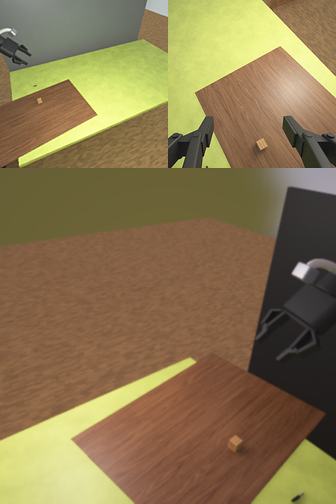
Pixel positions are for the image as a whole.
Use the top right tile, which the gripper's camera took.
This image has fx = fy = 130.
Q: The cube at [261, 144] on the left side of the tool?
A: no
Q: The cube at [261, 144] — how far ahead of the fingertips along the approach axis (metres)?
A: 0.184 metres
